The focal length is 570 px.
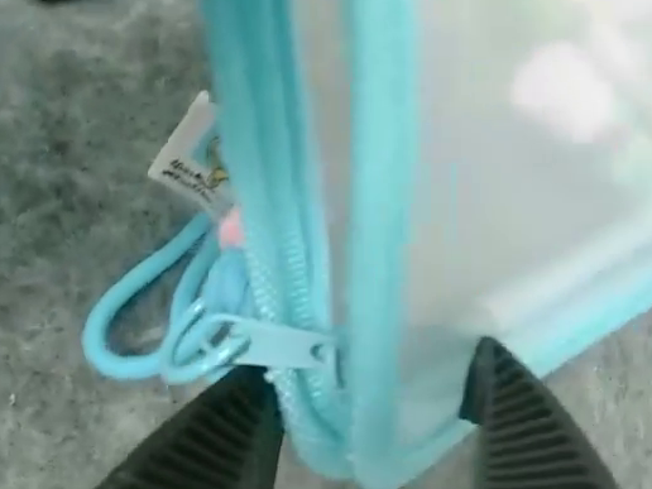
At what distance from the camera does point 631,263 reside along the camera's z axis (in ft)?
0.64

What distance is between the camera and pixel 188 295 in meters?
0.16

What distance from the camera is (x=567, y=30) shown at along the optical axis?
0.19 metres

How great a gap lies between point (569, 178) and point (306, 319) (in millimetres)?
118

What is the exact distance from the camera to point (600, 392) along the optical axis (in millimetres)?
215

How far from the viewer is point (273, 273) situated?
0.11 metres

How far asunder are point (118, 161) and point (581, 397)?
0.598 feet

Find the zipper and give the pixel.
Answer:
[268, 214]

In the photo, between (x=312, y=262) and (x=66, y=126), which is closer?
(x=312, y=262)

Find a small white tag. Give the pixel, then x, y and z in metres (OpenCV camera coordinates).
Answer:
(183, 156), at (-0.041, -0.025, 0.169)

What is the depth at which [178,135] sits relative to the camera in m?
0.17

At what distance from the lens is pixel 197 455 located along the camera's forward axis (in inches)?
3.58

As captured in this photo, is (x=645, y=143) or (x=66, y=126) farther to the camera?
(x=645, y=143)

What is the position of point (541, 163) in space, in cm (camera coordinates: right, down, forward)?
(7.0, -2.6, 18.3)

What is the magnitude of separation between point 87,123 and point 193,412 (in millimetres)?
99

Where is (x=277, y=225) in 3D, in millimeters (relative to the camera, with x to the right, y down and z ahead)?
(-9, -4, 107)

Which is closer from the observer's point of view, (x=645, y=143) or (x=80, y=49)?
(x=80, y=49)

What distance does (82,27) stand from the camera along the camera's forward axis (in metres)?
0.16

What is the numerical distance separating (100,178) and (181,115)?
0.03 metres
